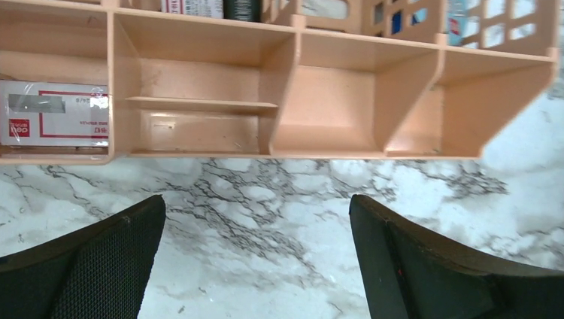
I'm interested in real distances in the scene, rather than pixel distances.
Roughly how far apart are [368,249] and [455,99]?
0.639 feet

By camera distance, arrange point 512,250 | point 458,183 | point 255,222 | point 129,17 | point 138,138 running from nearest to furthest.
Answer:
point 129,17 < point 138,138 < point 255,222 < point 458,183 < point 512,250

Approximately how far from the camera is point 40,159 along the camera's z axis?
5.09 inches

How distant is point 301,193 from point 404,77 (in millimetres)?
109

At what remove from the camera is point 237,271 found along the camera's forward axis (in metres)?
0.240

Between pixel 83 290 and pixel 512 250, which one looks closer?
pixel 83 290

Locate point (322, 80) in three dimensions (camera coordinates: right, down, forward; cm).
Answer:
(2.8, -5.4, 22.3)

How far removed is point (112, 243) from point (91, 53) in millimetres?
143

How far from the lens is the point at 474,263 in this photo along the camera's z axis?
0.071 m

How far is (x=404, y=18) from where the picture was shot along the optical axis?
0.656 ft

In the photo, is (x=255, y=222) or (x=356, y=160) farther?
(x=356, y=160)

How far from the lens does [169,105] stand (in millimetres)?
179

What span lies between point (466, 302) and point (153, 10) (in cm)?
22.4

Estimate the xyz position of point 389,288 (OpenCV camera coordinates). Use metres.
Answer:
(0.034, 0.041, 0.103)

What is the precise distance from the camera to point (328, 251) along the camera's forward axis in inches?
10.25

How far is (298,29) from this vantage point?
0.149 metres

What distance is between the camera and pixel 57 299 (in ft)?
0.236

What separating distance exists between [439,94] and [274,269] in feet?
0.648

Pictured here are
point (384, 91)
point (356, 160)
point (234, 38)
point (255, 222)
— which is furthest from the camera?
point (356, 160)

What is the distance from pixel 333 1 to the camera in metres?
0.246

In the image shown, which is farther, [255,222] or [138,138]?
[255,222]

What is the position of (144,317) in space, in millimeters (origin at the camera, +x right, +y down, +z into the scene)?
(-97, 110, 224)

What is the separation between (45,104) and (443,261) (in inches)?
8.32
